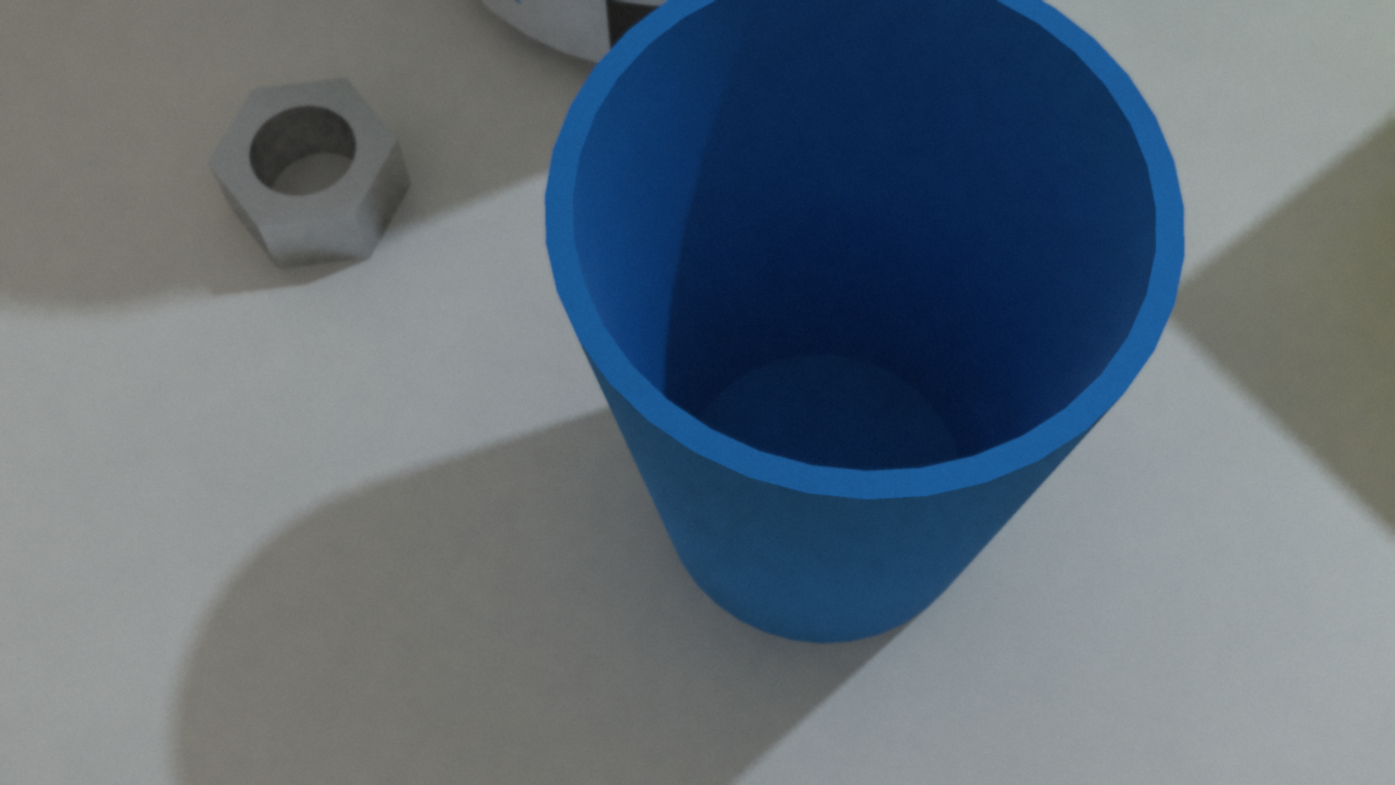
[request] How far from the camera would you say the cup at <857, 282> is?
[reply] 9.6 inches
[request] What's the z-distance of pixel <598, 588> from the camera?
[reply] 9.8 inches
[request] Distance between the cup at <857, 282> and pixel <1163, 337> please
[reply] 2.2 inches
